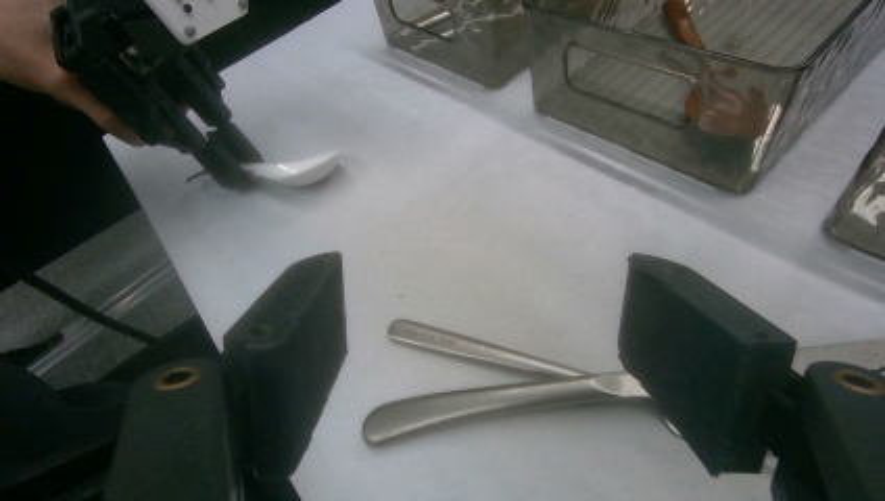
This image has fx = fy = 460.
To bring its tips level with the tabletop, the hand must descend 0.114 meters.
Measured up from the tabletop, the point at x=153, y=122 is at 0.076 meters.
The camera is 0.207 meters above the tabletop.
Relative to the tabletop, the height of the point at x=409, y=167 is 0.000 meters.
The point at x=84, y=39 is 0.127 meters above the tabletop.
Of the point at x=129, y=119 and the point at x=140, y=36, the point at x=140, y=36 is higher.
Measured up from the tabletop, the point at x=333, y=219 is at 0.000 meters.
